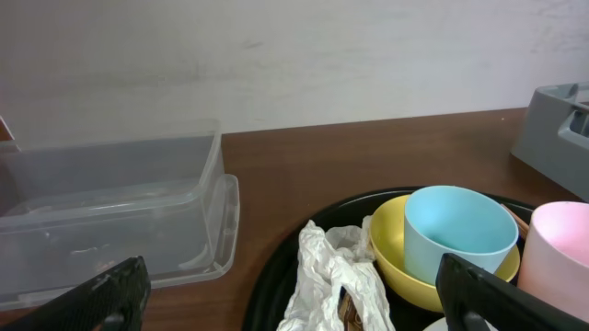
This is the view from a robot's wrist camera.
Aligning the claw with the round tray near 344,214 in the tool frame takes 5.9 centimetres right and 13.9 centimetres down.
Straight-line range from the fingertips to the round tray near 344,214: 27.3 centimetres.
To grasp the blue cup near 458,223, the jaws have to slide right.
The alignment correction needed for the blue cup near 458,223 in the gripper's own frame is 14.6 centimetres right and 9.1 centimetres down.
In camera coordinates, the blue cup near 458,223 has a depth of 26.5 centimetres.
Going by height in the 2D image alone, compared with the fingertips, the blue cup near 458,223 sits higher.
